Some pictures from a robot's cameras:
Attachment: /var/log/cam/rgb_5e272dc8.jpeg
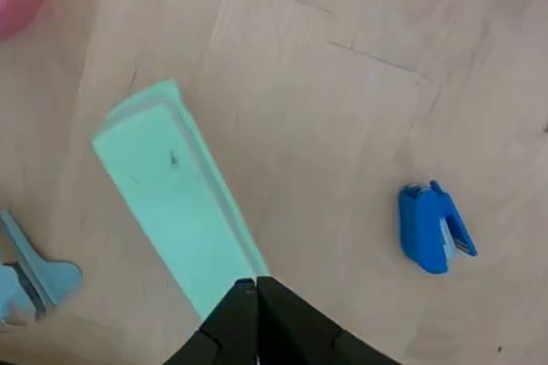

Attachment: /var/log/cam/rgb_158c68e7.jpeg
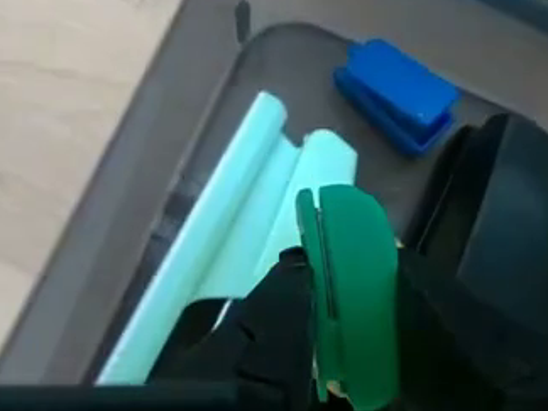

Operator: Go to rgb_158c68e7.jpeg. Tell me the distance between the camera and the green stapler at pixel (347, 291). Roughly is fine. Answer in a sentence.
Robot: From the lens, the green stapler at pixel (347, 291) is about 9 centimetres away.
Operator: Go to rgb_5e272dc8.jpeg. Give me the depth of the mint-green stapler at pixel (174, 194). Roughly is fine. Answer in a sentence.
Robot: The camera is separated from the mint-green stapler at pixel (174, 194) by 14 centimetres.
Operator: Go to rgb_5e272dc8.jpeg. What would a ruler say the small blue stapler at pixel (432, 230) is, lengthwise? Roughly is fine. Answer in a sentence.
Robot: Physically, the small blue stapler at pixel (432, 230) is about 4 centimetres in length.
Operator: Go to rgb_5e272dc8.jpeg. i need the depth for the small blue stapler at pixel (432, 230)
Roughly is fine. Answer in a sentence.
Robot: The camera sees the small blue stapler at pixel (432, 230) at a depth of 17 centimetres.
